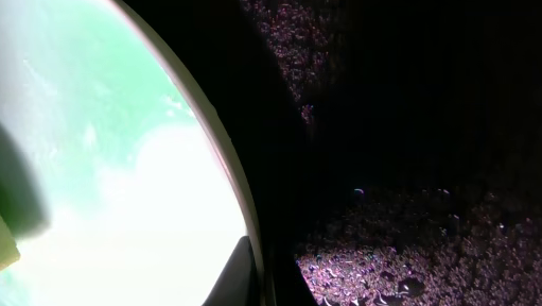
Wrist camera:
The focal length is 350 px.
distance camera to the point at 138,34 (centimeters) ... 8.2
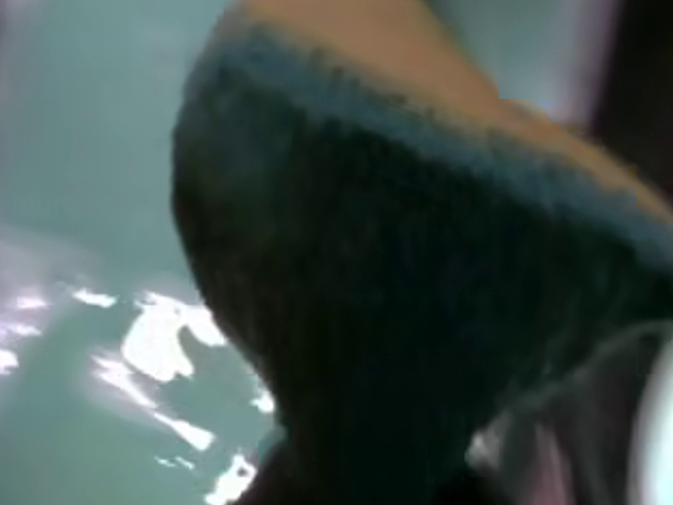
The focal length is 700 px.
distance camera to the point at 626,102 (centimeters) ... 20.6
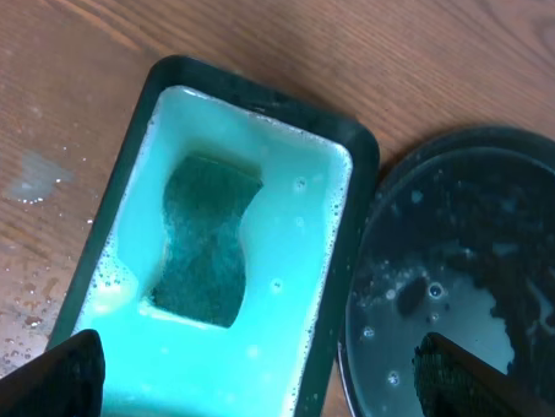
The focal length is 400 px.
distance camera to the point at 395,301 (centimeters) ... 34.3
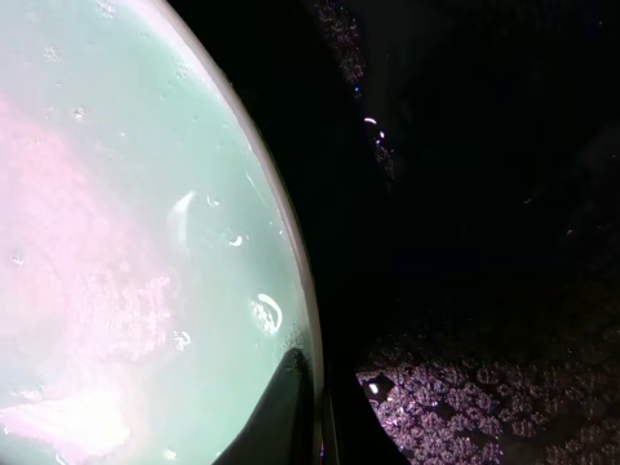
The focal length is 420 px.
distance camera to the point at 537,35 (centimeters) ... 7.0
